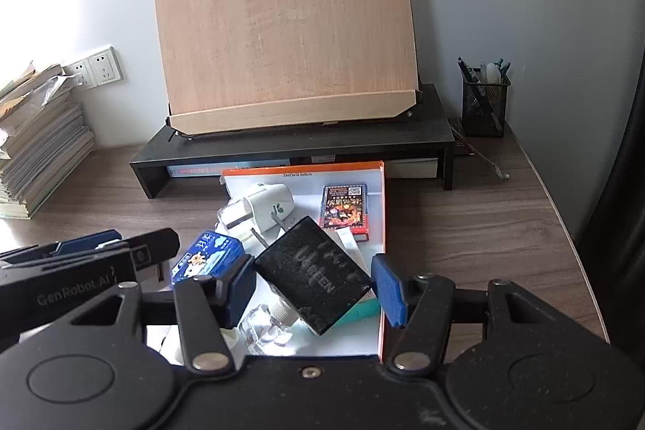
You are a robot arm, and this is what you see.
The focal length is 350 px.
Moving straight at a fixed speed, which of the black monitor riser or the black rectangular charger would take the camera more seconds to touch?
(a) the black monitor riser
(b) the black rectangular charger
Answer:
a
If the photo were rotated 90 degrees clockwise, which would be further right: the black rectangular charger or the black monitor riser?
(a) the black monitor riser
(b) the black rectangular charger
Answer:
a
